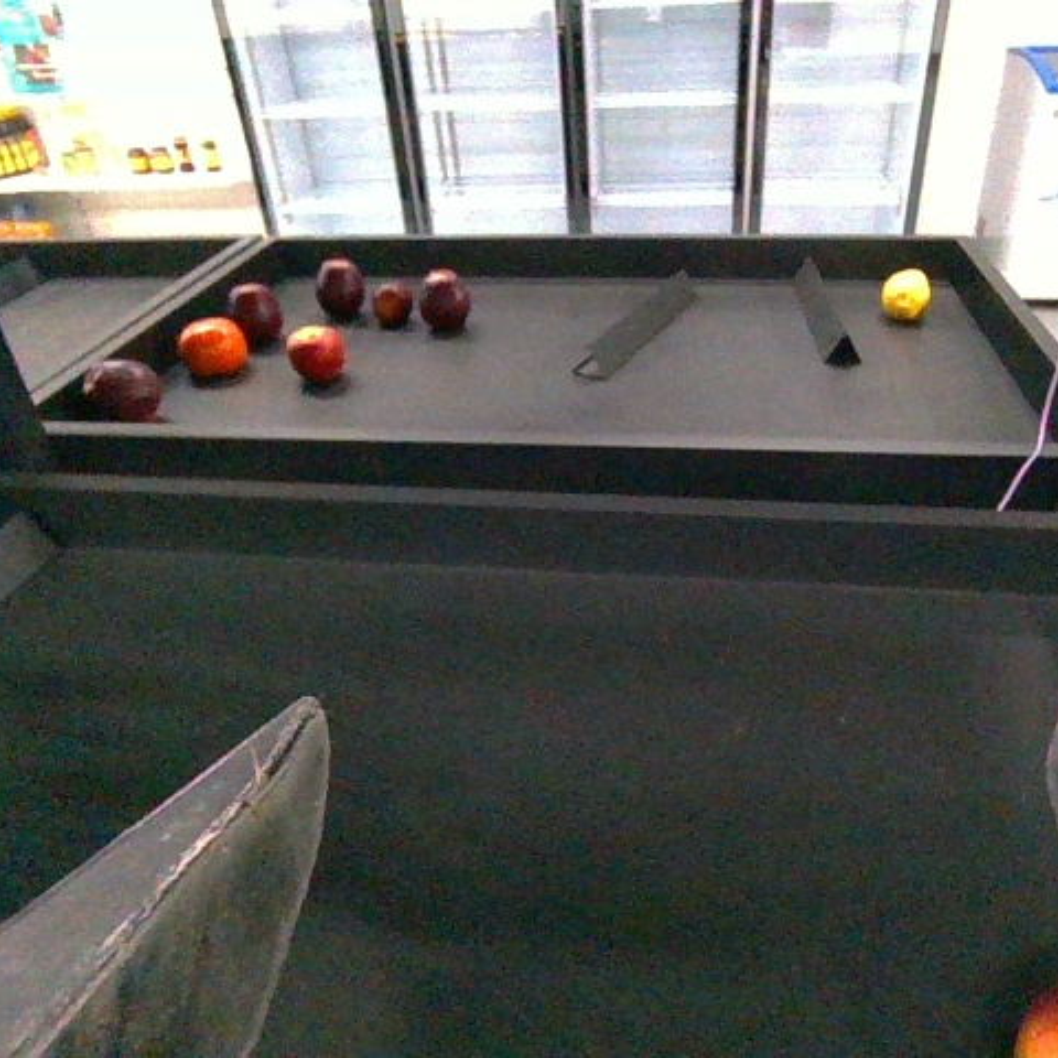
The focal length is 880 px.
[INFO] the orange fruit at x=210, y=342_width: 8.7 cm
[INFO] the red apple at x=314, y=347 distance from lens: 111.5 cm
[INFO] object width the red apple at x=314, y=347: 7.1 cm
